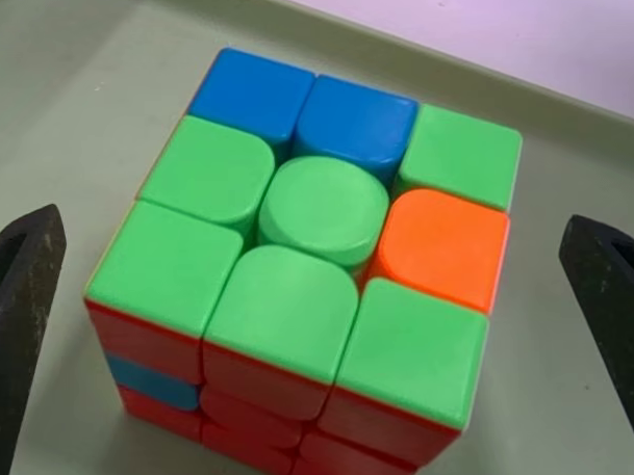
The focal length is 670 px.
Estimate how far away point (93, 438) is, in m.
0.140
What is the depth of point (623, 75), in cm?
20.6
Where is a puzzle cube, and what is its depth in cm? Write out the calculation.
Position in the image: (314, 248)
Edges: (120, 227), (487, 334)
Size in pixels = √((487 - 120)² + (334 - 227)²) = 382 px
Actual size ≈ 5.5 cm
Distance from the camera = focal length · actual size / size in pixels = 670 · 5.5 / 382 = 9.6 cm
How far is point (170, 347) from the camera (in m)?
0.096
